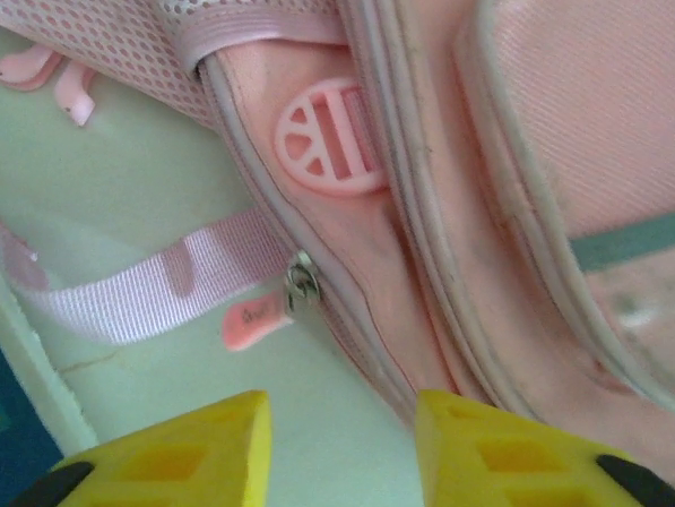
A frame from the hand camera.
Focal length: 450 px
How far away does pixel (429, 79) sit from the point where this was shot?
=> approx. 0.115 metres
Which of pixel (158, 264) and pixel (368, 315) is the camera farther from?
=> pixel (158, 264)
How much is the distance from pixel (368, 315) to pixel (185, 340)?
=> approx. 0.067 metres
Camera distance of pixel (274, 16)?
=> approx. 0.119 metres
Depth reading at pixel (24, 214)?
=> approx. 0.135 metres
I'm checking: pixel (407, 435) further than 0.1 metres from the camera?
=> yes
